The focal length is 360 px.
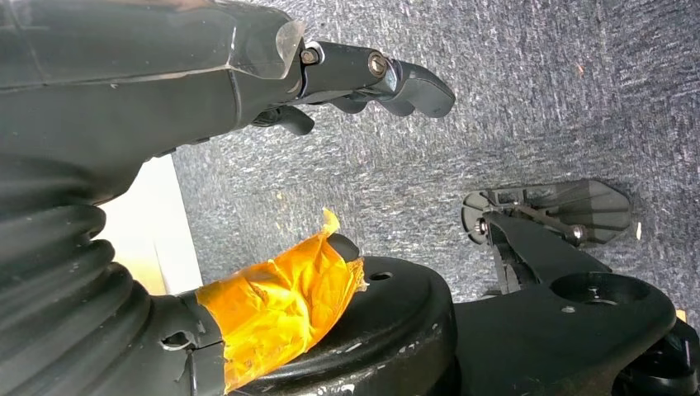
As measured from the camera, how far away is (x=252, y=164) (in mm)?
1066

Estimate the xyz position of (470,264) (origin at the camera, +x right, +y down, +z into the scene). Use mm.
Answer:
(241, 139, 715)

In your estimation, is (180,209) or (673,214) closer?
(673,214)

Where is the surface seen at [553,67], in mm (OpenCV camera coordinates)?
(315, -199, 547)

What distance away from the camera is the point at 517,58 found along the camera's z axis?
57.7 centimetres

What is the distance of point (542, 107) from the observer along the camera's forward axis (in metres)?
0.57

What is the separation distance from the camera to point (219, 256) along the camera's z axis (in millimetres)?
1266

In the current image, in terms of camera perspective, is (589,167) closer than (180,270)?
Yes

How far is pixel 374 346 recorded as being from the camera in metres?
0.10

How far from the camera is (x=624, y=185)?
1.709 ft

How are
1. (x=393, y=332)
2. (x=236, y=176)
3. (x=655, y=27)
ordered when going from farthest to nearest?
(x=236, y=176) > (x=655, y=27) > (x=393, y=332)

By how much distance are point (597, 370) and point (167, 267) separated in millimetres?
1371

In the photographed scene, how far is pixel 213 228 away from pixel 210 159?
0.25 metres

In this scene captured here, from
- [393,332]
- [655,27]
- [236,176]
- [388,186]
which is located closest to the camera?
[393,332]

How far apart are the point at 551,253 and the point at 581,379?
170 mm

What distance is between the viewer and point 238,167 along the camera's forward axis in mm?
1107

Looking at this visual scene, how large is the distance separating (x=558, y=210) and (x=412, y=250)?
0.31m

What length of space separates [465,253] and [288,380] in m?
0.67

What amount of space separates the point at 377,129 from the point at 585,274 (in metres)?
0.60

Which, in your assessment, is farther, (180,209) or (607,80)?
(180,209)

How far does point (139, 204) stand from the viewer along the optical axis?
1199 millimetres

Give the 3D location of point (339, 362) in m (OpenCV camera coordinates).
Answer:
(-0.003, 0.047, 0.099)

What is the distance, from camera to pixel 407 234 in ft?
2.59
